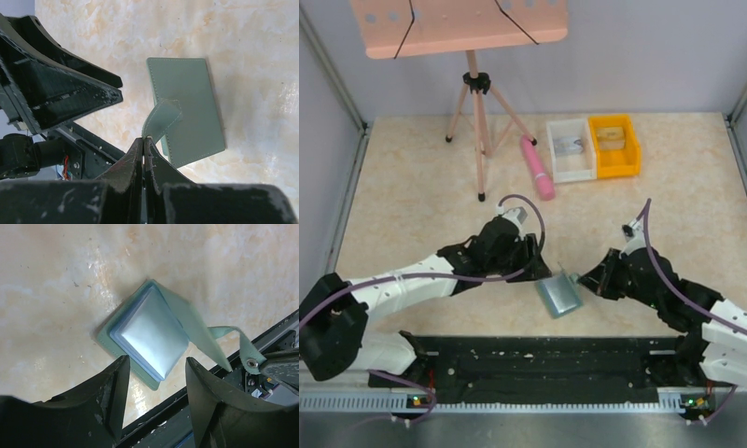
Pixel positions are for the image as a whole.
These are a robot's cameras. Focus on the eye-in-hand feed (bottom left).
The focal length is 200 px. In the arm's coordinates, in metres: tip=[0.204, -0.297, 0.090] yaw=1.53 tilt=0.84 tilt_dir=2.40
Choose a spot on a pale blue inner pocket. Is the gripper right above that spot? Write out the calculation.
Pale blue inner pocket: pixel (153, 333)
Where the gripper would land: (118, 341)
Offset right in the image ≈ 0.039 m
Offset up in the image ≈ 0.003 m
Image right, in the arm's axes = (cos(yaw), sin(yaw)) = (cos(1.53), sin(1.53)) = (0.041, 0.999)
Image up, in the arm's axes = (-sin(yaw), cos(yaw)) = (-0.999, 0.041)
Move = offset right * image right + offset up * image up = 0.039 * (0.041, 0.999) + 0.003 * (-0.999, 0.041) = (-0.001, 0.039) m
Goal = tip + move = (0.204, -0.297) + (-0.001, 0.039) = (0.203, -0.258) m
Length of the move = sqrt((-0.001)^2 + 0.039^2) = 0.039 m
Lined up (within 0.02 m)? 0.039 >= 0.02, so no
